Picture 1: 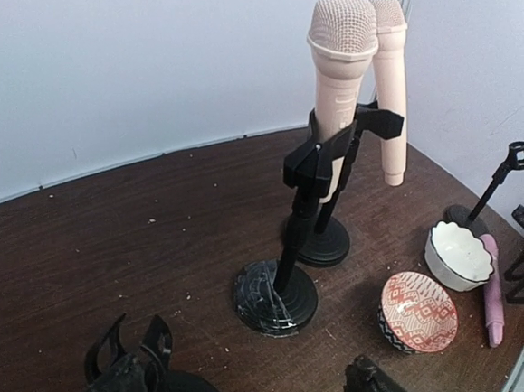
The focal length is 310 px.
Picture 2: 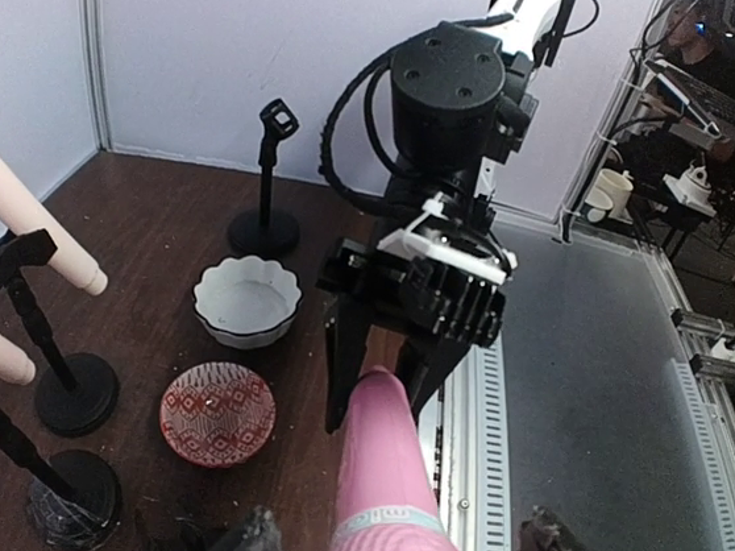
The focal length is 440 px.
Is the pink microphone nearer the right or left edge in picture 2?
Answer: left
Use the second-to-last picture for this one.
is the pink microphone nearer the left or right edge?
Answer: right
